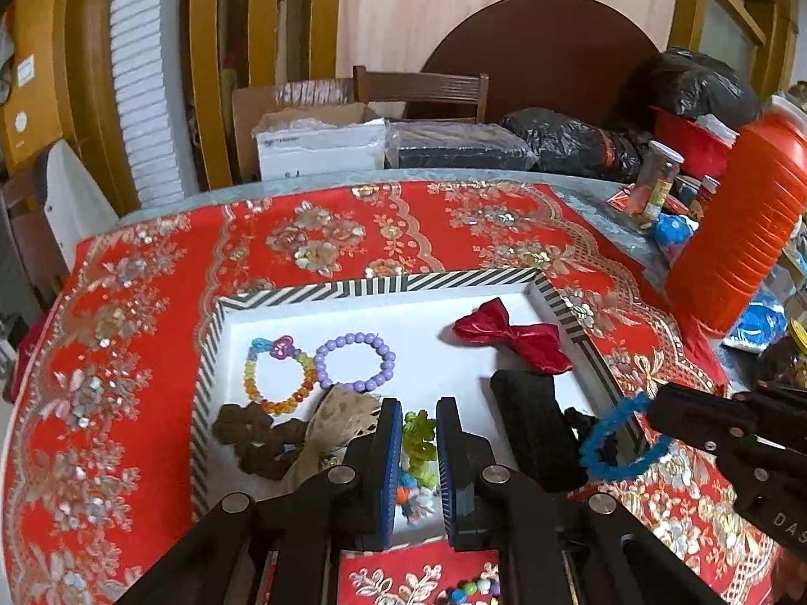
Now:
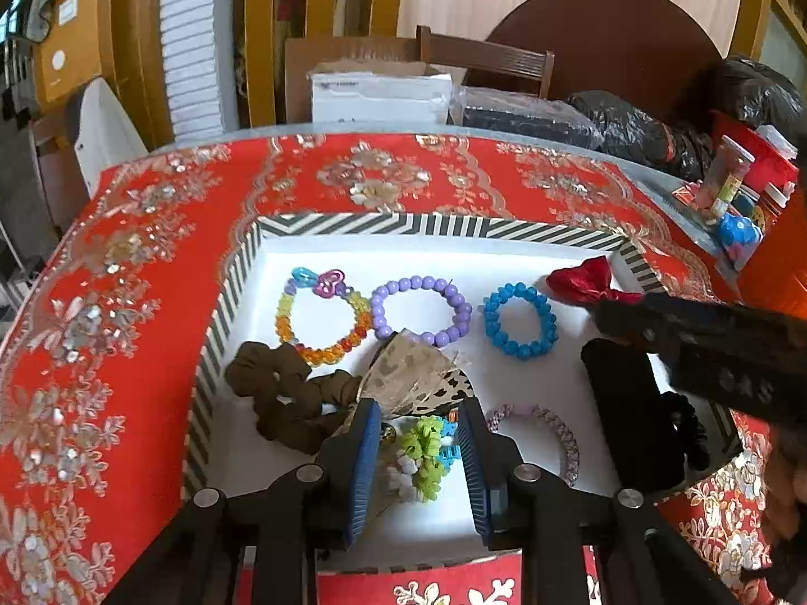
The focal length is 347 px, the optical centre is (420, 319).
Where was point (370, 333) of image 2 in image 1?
[316, 385]
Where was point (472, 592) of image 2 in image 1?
[409, 575]
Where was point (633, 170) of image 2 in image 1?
[567, 185]
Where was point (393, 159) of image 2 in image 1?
[332, 217]
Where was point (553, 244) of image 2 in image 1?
[468, 287]
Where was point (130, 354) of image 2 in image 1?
[133, 417]
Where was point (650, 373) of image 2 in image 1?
[551, 393]
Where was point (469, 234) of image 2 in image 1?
[392, 291]
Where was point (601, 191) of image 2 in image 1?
[528, 217]
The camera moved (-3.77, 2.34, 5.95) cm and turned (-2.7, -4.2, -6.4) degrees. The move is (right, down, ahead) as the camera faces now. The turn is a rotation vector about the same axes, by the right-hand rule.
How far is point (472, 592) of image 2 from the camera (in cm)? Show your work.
Same point in image 1: (409, 575)
Lens distortion: too large to triangulate
Depth by eye ≈ 12.8 cm
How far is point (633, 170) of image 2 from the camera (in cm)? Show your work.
Same point in image 1: (567, 185)
Lens distortion: too large to triangulate
Depth by eye ≈ 55.9 cm
